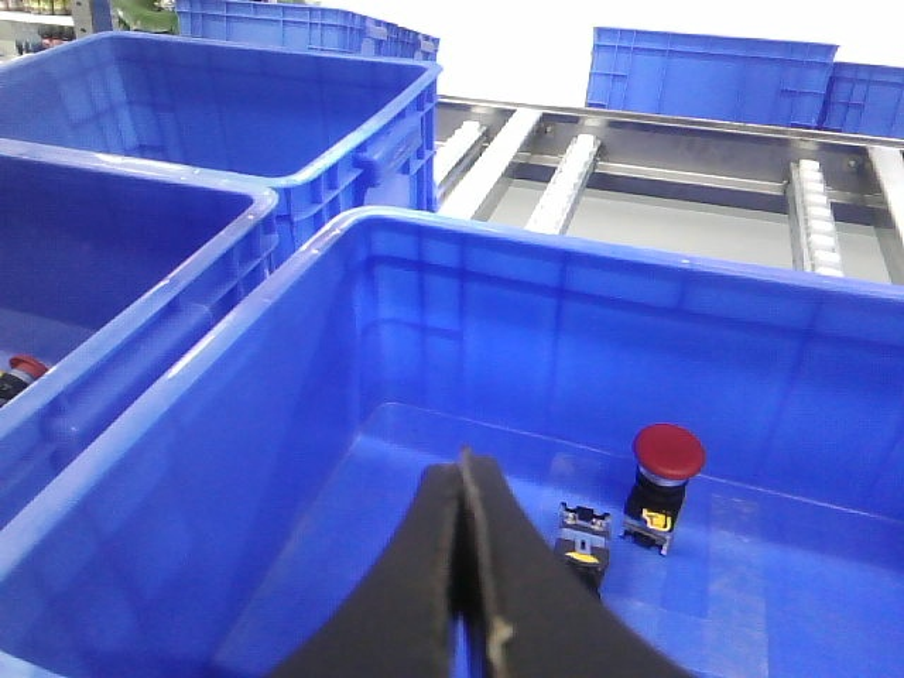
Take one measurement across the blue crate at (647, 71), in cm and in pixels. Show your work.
True size ≈ 34.5 cm
Edge pixels: (592, 68), (825, 86)
Size in pixels = sqrt((825 - 592)^2 + (86 - 68)^2) = 234 px
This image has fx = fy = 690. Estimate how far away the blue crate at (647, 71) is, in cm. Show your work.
Depth = focal length * true size / size in pixels = 690 * 34.5 / 234 = 101.7 cm
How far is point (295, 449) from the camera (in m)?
0.40
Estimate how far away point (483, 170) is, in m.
0.80
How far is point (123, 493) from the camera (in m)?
0.27
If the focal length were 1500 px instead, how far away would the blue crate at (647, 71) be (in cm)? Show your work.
Depth = focal length * true size / size in pixels = 1500 * 34.5 / 234 = 221.2 cm
